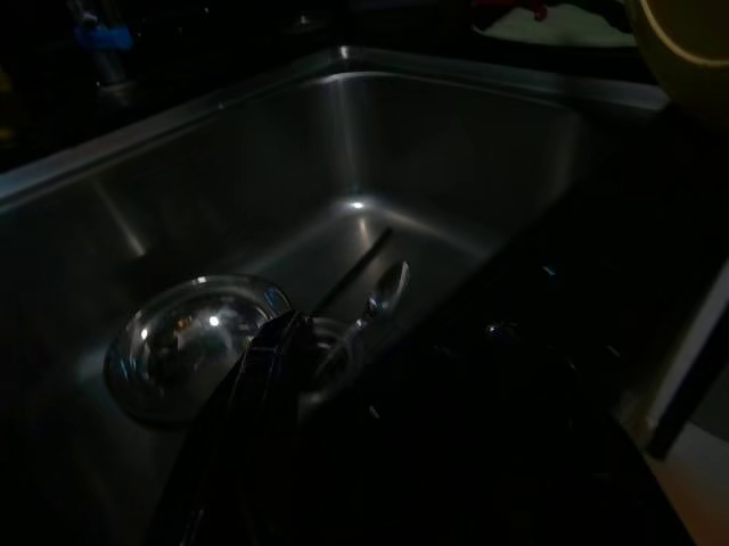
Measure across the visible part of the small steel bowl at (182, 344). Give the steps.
Actual span ≈ 16.3 cm
Endpoints: (124, 410), (243, 277)
Apparent span = √((243 − 124)² + (410 − 277)²) = 178 px
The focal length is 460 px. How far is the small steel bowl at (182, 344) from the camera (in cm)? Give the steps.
Depth = focal length × actual span / apparent span = 460 × 16.3 / 178 = 42.1 cm
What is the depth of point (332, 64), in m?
0.56
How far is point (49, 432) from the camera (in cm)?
39.9
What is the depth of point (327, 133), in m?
0.56
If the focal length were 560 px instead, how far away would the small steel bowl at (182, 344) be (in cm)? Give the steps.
Depth = focal length × actual span / apparent span = 560 × 16.3 / 178 = 51.3 cm
